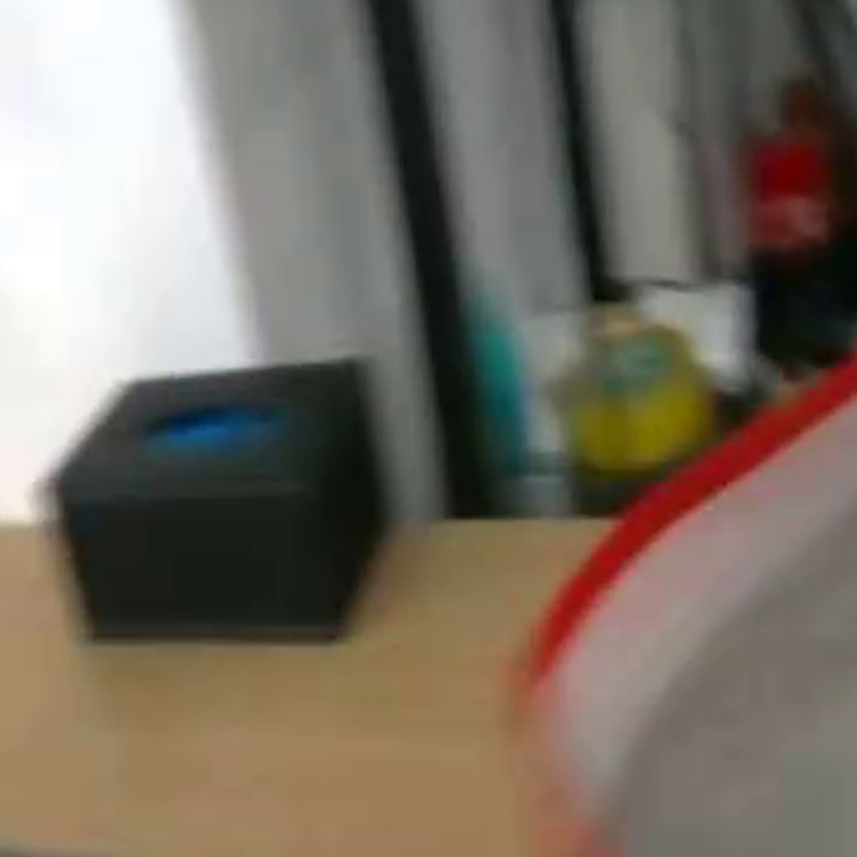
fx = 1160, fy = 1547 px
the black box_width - 8.3 inches
